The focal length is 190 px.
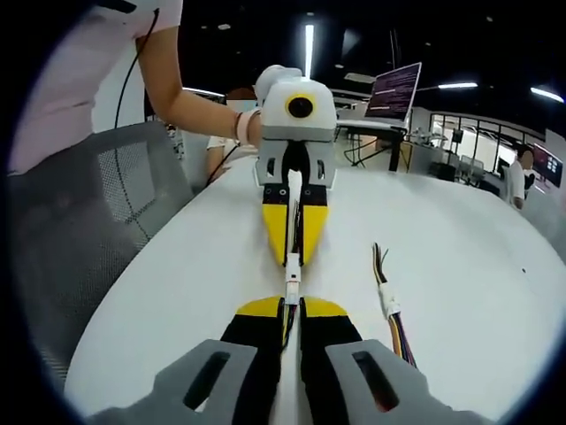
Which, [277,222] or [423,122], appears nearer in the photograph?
[277,222]

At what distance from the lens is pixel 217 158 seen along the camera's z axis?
832mm

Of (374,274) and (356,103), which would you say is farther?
(356,103)

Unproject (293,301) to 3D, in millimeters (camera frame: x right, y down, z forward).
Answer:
(3, 59, 120)

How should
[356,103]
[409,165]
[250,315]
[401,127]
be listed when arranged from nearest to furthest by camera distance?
[250,315]
[401,127]
[409,165]
[356,103]

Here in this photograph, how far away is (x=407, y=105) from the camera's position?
0.397 meters

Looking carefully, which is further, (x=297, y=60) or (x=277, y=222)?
(x=297, y=60)

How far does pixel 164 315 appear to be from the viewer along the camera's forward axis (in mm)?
110

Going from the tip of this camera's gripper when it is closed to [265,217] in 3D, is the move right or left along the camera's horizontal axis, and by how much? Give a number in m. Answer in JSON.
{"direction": "left", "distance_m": 0.030}

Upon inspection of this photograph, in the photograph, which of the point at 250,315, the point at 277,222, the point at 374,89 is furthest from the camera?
the point at 374,89

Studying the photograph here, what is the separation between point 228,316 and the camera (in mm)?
121

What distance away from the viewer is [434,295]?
0.126 meters

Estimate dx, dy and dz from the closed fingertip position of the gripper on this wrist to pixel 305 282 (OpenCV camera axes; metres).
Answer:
(0.003, 0.002, 0.026)

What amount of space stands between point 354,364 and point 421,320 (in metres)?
0.117

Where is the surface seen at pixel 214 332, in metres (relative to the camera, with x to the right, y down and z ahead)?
(-0.052, 0.082, 0.106)

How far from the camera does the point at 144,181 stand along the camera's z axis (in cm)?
21.2

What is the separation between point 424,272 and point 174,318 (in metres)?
0.240

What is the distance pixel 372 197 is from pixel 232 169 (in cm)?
35.9

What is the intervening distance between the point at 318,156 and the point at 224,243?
13.6 cm

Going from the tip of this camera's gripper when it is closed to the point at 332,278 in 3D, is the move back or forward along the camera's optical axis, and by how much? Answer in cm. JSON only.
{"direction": "forward", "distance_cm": 3.1}

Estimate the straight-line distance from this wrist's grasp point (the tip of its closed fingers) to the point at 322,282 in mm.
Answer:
32

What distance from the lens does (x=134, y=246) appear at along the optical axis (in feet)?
0.581

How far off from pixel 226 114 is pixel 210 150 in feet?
2.065

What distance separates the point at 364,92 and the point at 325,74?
4.838 ft

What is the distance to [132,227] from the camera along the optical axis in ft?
0.590

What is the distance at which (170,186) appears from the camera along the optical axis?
10.44 inches

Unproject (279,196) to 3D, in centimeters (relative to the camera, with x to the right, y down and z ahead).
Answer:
(-0.8, -1.7, 15.9)
